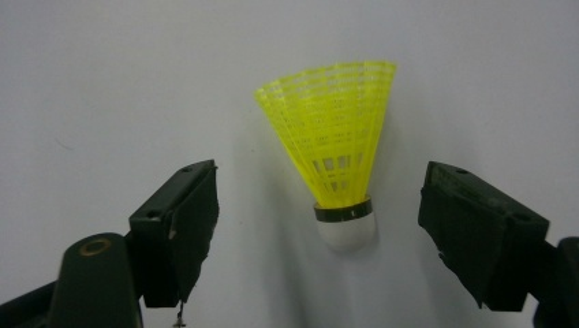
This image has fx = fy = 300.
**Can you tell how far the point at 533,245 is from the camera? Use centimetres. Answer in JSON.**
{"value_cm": 6.4}

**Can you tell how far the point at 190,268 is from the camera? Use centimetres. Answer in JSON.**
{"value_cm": 7.7}

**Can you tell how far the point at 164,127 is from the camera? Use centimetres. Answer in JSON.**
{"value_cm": 16.0}

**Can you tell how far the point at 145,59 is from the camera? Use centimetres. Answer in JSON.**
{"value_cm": 16.8}

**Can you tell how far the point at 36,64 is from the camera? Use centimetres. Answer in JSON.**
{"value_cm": 16.5}

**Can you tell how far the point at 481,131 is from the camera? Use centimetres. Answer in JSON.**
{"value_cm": 16.7}

